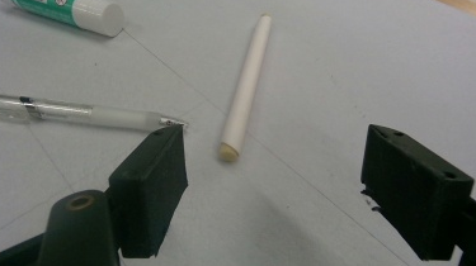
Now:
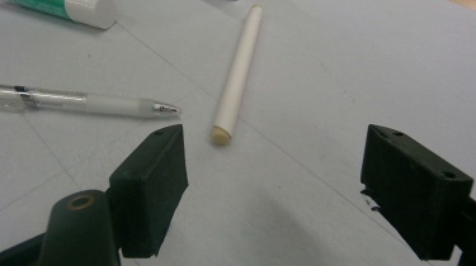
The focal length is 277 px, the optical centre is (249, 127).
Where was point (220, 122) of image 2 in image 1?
[228, 138]
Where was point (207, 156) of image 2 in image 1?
[214, 173]
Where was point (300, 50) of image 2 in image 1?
[309, 61]
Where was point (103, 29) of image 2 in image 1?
[110, 37]
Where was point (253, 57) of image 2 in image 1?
[261, 69]
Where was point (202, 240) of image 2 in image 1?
[208, 263]
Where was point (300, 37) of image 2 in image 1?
[309, 48]
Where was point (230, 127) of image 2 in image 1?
[238, 144]
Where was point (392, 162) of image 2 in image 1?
on the gripper
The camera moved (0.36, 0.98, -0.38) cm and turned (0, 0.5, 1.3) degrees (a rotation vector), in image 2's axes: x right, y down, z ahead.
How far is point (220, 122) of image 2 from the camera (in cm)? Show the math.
Match in image 1: (228, 138)
Lens distortion: small
Corrected for the turn = (228, 138) rotated by (0, -0.5, -1.3) degrees = (226, 139)
Disparity in y = 139 - 122 = 17 px
Pixels from centre = 139 - 127 = 12 px
Depth = (focal length * move down - pixels from centre * move ahead) / disparity = (277 * 0.98 - 12 * (-0.38)) / 17 = (271.46 - (-4.56)) / 17 = 276.02 / 17 = 16.2 cm
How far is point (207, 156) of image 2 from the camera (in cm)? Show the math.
Match in image 1: (214, 173)
Lens distortion: small
Corrected for the turn = (214, 173) rotated by (0, -0.5, -1.3) degrees = (213, 174)
Disparity in y = 174 - 156 = 18 px
Pixels from centre = 174 - 127 = 47 px
Depth = (focal length * move down - pixels from centre * move ahead) / disparity = (277 * 0.98 - 47 * (-0.38)) / 18 = (271.46 - (-17.86)) / 18 = 289.32 / 18 = 16.1 cm
